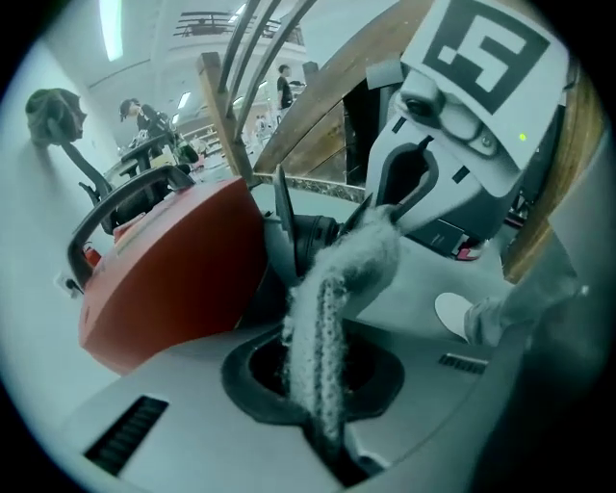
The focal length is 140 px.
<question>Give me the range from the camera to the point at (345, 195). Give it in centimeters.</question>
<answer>88.7 centimeters</answer>
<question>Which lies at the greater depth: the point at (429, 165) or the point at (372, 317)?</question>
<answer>The point at (372, 317)</answer>
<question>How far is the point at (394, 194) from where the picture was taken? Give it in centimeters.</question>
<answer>13.1 centimeters</answer>
